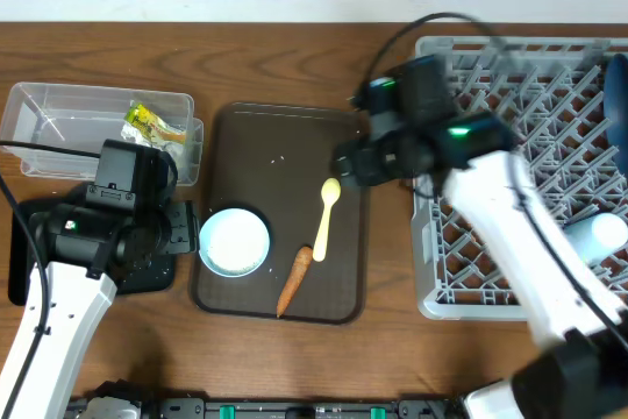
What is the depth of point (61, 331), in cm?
43.7
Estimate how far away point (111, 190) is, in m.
0.53
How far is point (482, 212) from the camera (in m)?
0.49
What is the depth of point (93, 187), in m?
0.53
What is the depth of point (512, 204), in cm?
47.3
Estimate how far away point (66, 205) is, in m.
0.50
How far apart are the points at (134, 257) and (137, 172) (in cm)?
9.0
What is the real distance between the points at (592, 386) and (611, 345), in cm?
6.9
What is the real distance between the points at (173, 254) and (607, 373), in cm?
45.7
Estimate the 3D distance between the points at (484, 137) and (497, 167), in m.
0.03
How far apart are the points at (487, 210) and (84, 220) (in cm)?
36.4
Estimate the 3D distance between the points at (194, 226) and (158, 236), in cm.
6.3
